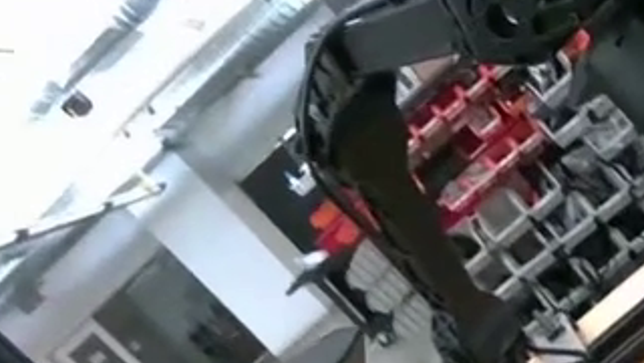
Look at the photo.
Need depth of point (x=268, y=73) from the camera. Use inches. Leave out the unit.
198.5

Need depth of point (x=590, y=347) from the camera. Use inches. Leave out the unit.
26.2

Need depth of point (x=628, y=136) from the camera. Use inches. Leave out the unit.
80.2

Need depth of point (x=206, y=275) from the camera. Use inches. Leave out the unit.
202.1

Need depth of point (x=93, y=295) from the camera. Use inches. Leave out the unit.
204.5

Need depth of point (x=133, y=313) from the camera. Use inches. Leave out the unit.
202.5

